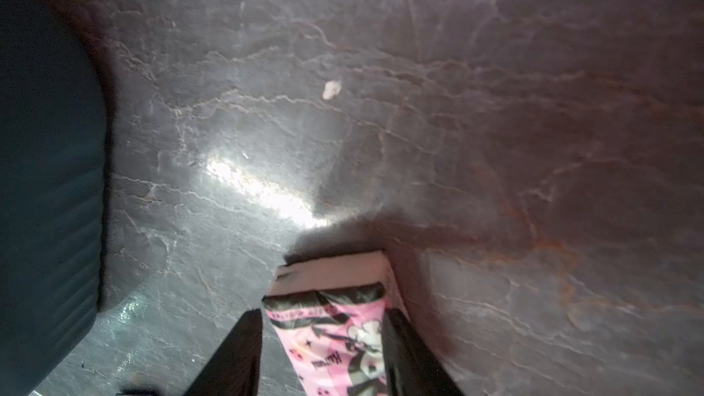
Right now, the pink cartoon packet is 10 mm from the gripper tips.
